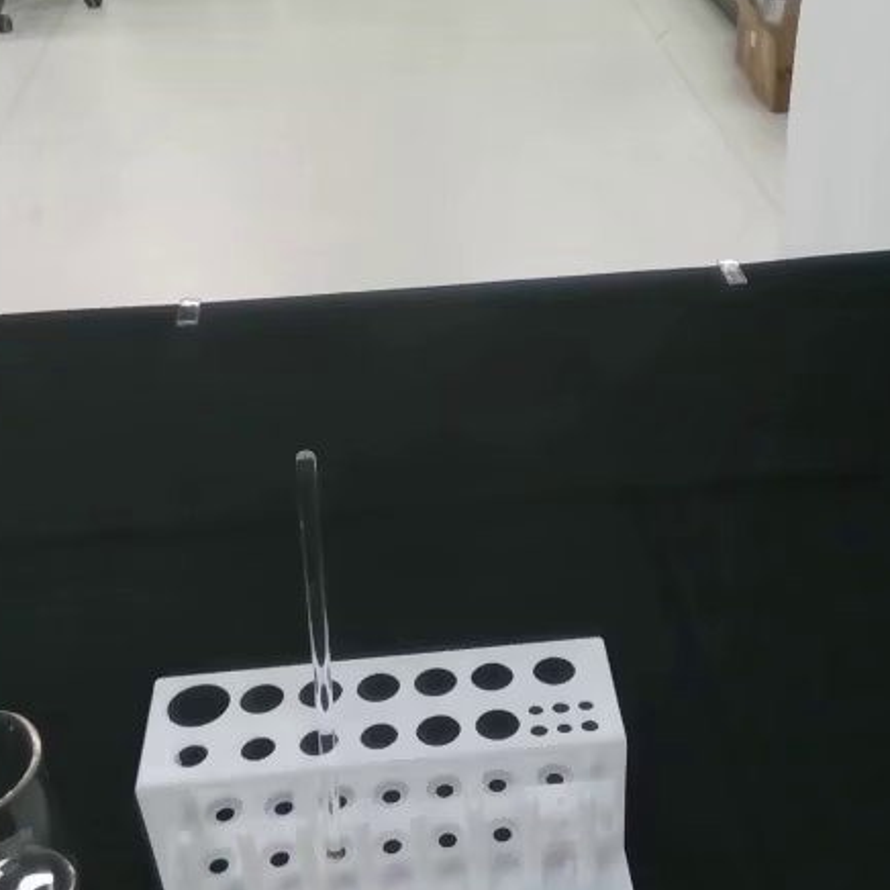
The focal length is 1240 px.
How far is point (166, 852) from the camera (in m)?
0.60
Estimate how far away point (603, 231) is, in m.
2.84
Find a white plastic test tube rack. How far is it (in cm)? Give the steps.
Location: (476, 762)
Edge pixels: (146, 821), (623, 771)
Size in the image = √((623 − 146)² + (821 − 771)²) = 480 px
Physical size ≈ 22.6 cm
Distance from the camera = focal length × physical size ÷ size in the image = 1240 × 22.6 ÷ 480 = 58.4 cm
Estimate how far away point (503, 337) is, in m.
1.08
